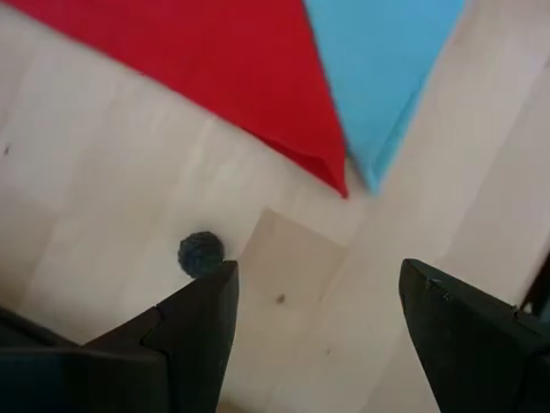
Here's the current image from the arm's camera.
pixel (521, 24) z-depth: 7 inches.
pixel (160, 256) z-depth: 7 inches.
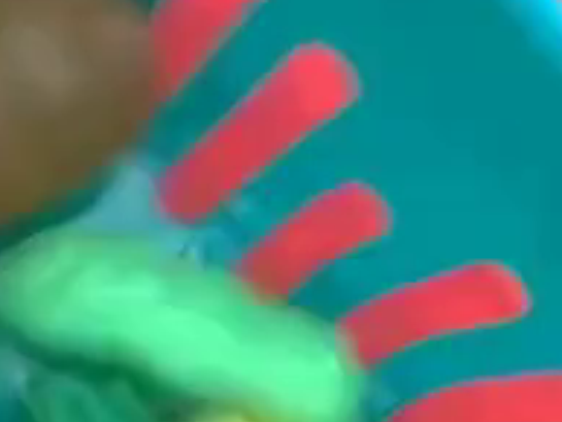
pixel (91, 53) z-depth: 7 inches.
pixel (135, 368) z-depth: 7 inches.
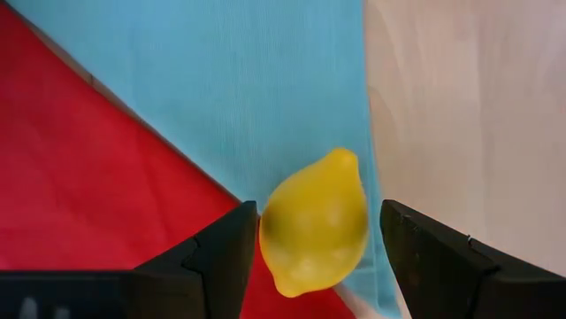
pixel (128, 76) z-depth: 5 inches.
pixel (433, 123) z-depth: 5 inches.
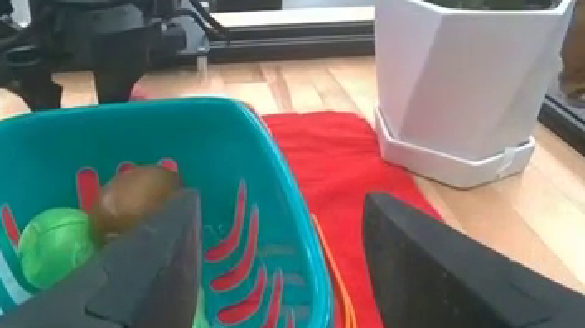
pixel (333, 67) z-depth: 25 inches.
pixel (5, 164) z-depth: 12 inches.
